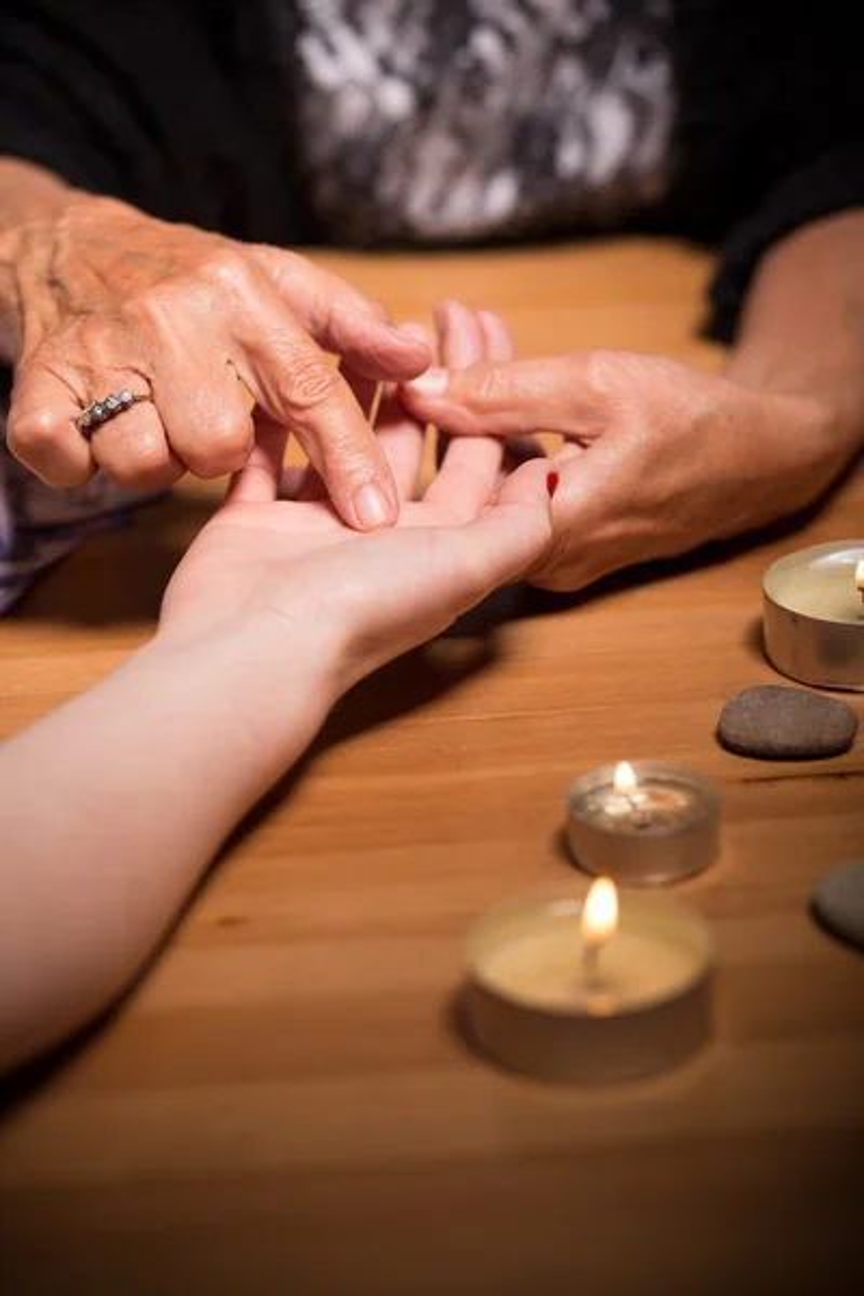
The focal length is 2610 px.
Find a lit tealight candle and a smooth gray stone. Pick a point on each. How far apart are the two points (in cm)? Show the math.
Lit tealight candle: at (590, 983), depth ≈ 61.1 cm
Smooth gray stone: at (787, 724), depth ≈ 71.9 cm
Gap across the image ≈ 8.4 cm
Depth gap = 71.9 - 61.1 = 10.8 cm
Distance = √(gap across the image² + depth gap²) = √(8.4² + 10.8²) = 13.7 cm
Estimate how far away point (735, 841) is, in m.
0.682
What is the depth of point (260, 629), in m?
0.689
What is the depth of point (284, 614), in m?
0.693
